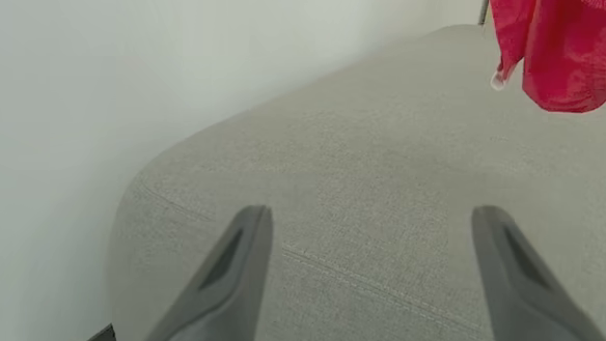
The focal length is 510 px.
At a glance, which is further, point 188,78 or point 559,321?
point 188,78

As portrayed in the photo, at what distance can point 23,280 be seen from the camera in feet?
1.887

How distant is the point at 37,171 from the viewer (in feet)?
1.775

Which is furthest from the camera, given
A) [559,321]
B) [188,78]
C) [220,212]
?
[188,78]

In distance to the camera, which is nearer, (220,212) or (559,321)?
(559,321)

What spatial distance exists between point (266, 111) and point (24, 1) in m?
0.258

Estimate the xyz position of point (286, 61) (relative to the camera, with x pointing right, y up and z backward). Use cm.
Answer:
(-2.5, 17.6, -82.8)

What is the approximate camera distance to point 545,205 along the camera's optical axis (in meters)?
0.434

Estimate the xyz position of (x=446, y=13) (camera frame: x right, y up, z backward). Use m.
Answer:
(0.426, 0.466, -1.453)

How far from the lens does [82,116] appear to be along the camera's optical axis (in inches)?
21.95

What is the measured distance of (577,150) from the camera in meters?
0.537

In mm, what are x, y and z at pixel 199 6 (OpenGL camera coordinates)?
(-124, 199, -633)

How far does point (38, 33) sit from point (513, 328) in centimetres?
50.2

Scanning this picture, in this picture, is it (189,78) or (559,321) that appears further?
(189,78)

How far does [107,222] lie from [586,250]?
52.5 centimetres

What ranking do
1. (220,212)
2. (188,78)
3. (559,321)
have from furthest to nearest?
1. (188,78)
2. (220,212)
3. (559,321)

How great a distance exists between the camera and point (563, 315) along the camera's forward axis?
0.283 feet

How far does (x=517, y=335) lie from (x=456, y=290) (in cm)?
29.0

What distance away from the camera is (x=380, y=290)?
15.16 inches

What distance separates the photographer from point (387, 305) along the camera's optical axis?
0.380 meters

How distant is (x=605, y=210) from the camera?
1.427 ft

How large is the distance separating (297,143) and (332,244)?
143 mm
